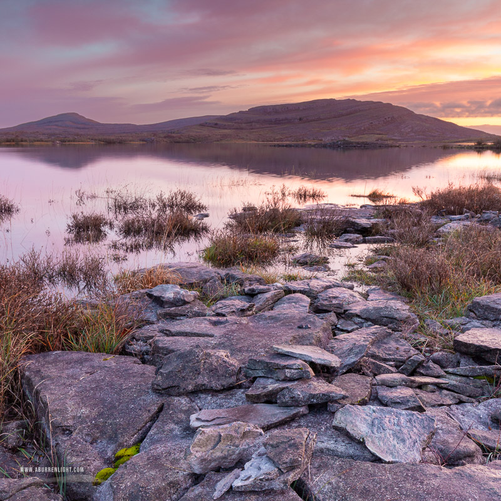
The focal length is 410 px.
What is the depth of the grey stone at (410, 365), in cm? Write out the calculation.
Edges: (401, 373), (421, 354)
Real size ≈ 25.5 cm
Apparent size = √((421 - 401)² + (373 - 354)²) = 28 px
Distance from the camera = focal length × real size / apparent size = 410 × 25.5 / 28 = 373.4 cm
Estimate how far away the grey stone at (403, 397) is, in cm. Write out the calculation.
Edges: (376, 386), (425, 410)
Real size ≈ 41.6 cm
Apparent size = √((425 - 376)² + (410 - 386)²) = 55 px
Distance from the camera = focal length × real size / apparent size = 410 × 41.6 / 55 = 310.1 cm
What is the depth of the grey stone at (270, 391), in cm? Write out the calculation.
Edges: (245, 396), (295, 381)
Real size ≈ 39.0 cm
Apparent size = √((295 - 245)² + (396 - 381)²) = 52 px
Distance from the camera = focal length × real size / apparent size = 410 × 39.0 / 52 = 307.5 cm
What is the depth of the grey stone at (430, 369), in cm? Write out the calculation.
Edges: (415, 370), (446, 374)
Real size ≈ 29.0 cm
Apparent size = √((446 - 415)² + (374 - 370)²) = 31 px
Distance from the camera = focal length × real size / apparent size = 410 × 29.0 / 31 = 383.5 cm
